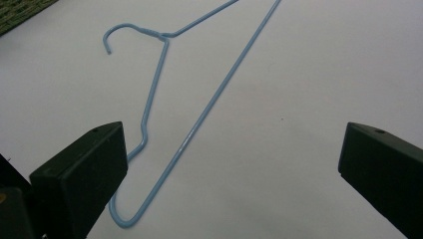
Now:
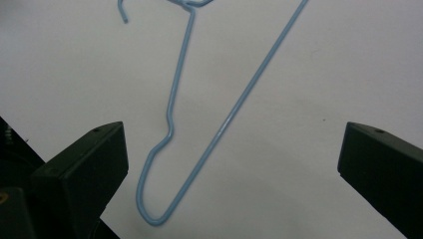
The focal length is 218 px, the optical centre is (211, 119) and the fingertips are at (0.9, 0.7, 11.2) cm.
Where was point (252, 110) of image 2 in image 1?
[218, 115]
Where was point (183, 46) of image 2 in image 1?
[158, 68]
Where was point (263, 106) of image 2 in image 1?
[228, 111]
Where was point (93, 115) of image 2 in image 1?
[74, 131]
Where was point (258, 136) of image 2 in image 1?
[224, 138]
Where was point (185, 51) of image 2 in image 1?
[159, 72]
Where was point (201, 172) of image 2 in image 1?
[171, 174]
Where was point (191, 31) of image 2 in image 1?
[165, 56]
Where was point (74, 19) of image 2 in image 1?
[64, 54]
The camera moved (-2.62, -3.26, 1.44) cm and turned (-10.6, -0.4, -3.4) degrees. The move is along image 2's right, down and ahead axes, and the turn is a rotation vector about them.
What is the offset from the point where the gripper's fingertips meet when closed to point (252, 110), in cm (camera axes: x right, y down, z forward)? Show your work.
In image 1: (218, 115)
Lens distortion: small
Without the rotation = (218, 115) rotated by (10.6, 0.4, 3.4) degrees = (221, 75)
Disparity in y = 75 - 110 = -35 px
Pixels from centre = 75 - 119 = -44 px
Depth = (focal length * move down - pixels from centre * move ahead) / disparity = (218 * (-3.26) - (-44) * 1.44) / (-35) = (-710.68 - (-63.36)) / (-35) = -647.32 / (-35) = 18.5 cm
Right of the camera = (x - centre x) * depth / focal length = (252 - 211) * 18.5 / 218 = 3.5 cm
Down from the camera = (y - centre y) * depth / focal length = (110 - 119) * 18.5 / 218 = -0.8 cm
From the fingertips = (right, down, depth) - fingertips = (3.5, -0.8, 18.5) - (0.9, 0.7, 11.2) = (2.6, -1.5, 7.3) cm
Between the fingers? no
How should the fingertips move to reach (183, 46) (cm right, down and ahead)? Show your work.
In image 1: (158, 68)
Lens distortion: small
Without the rotation = (158, 68) rotated by (10.6, 0.4, 3.4) degrees = (161, 20)
Disparity in y = 20 - 46 = -26 px
Pixels from centre = 20 - 119 = -99 px
Depth = (focal length * move down - pixels from centre * move ahead) / disparity = (218 * (-3.26) - (-99) * 1.44) / (-26) = (-710.68 - (-142.56)) / (-26) = -568.12 / (-26) = 21.9 cm
Right of the camera = (x - centre x) * depth / focal length = (183 - 211) * 21.9 / 218 = -2.8 cm
Down from the camera = (y - centre y) * depth / focal length = (46 - 119) * 21.9 / 218 = -7.3 cm
From the fingertips = (right, down, depth) - fingertips = (-2.8, -7.3, 21.9) - (0.9, 0.7, 11.2) = (-3.7, -8.0, 10.7) cm
Between the fingers? no
